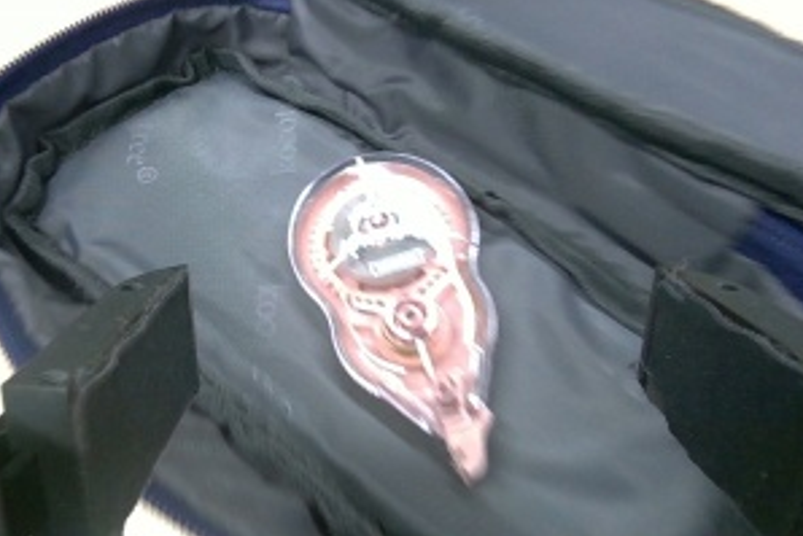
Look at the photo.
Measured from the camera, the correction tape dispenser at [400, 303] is 6.5 in away.
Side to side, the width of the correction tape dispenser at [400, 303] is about 1.8 in.
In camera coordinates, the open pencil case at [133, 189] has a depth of 7.2 in.
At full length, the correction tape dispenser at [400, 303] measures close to 3.7 in.
